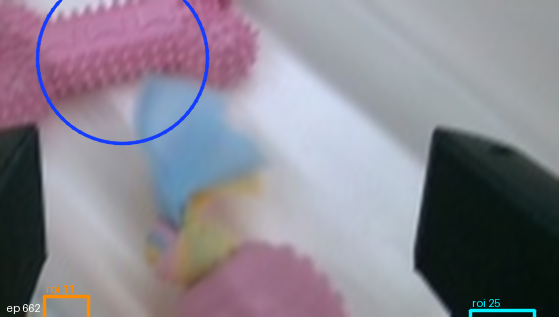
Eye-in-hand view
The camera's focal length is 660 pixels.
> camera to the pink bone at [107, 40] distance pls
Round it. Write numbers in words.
twenty-five centimetres
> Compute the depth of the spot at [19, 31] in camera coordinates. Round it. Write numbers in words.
twenty-five centimetres
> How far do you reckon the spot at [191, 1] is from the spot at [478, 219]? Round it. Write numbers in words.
nineteen centimetres
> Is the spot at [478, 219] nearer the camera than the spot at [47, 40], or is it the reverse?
the spot at [478, 219]
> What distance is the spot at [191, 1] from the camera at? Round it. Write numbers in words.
twenty-six centimetres
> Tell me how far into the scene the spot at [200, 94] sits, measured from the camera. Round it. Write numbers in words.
twenty-seven centimetres
